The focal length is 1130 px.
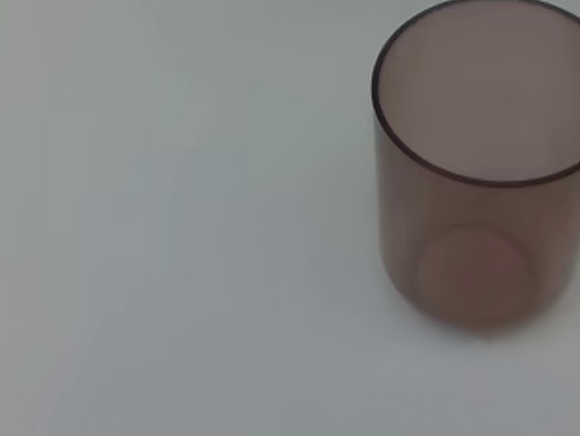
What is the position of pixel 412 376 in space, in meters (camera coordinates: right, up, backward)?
(0.041, -0.053, -0.384)

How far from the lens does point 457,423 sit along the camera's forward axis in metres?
0.38

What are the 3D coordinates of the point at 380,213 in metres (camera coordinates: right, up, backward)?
(0.029, 0.002, -0.372)

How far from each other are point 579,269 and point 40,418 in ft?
0.63

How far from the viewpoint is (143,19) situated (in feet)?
1.55

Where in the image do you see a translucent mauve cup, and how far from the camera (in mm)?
[498, 158], 380 mm

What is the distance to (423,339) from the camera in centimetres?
39.1

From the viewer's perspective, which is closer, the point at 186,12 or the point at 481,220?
the point at 481,220

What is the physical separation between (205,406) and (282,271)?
0.187 feet

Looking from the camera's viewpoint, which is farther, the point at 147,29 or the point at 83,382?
the point at 147,29

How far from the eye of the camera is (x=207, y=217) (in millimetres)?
419

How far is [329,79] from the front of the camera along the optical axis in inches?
17.82

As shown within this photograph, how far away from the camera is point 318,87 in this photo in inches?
17.73

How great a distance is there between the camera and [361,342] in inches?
15.39

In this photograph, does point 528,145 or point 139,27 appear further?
point 139,27

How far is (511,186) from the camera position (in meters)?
0.30

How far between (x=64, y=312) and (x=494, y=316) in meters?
0.15
